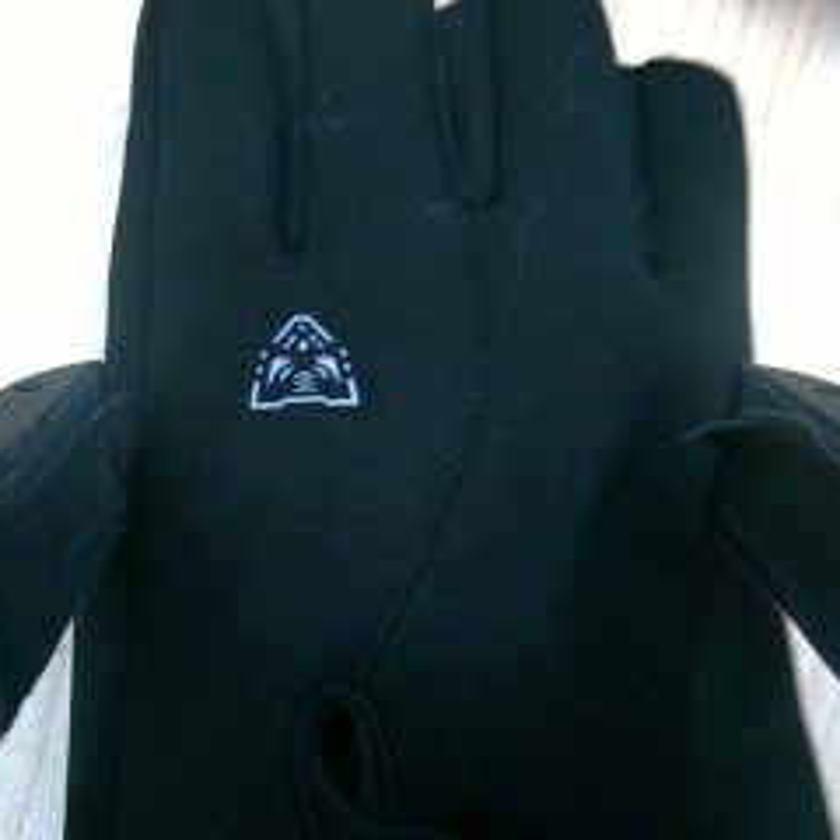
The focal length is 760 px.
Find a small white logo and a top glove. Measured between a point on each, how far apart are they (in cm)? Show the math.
Small white logo: pixel (306, 365), depth ≈ 11.6 cm
Top glove: pixel (411, 435), depth ≈ 11.4 cm
Gap in the image plane ≈ 1.9 cm
Depth gap = 11.6 - 11.4 = 0.2 cm
Total distance = sqrt(gap in the image plane^2 + depth gap^2) = sqrt(1.9^2 + 0.2^2) = 1.9 cm
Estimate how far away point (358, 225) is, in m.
0.13
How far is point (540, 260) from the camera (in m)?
0.13
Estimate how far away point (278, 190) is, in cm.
12.8
